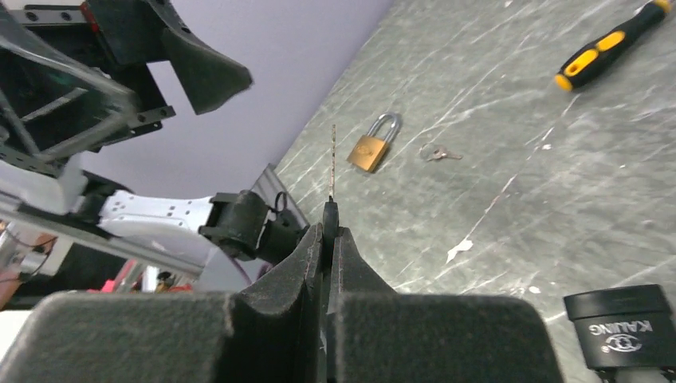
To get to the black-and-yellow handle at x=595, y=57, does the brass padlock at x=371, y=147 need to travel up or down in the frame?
up
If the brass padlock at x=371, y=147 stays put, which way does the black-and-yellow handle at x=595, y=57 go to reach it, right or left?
left
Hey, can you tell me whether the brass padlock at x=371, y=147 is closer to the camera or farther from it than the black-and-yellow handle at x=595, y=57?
farther
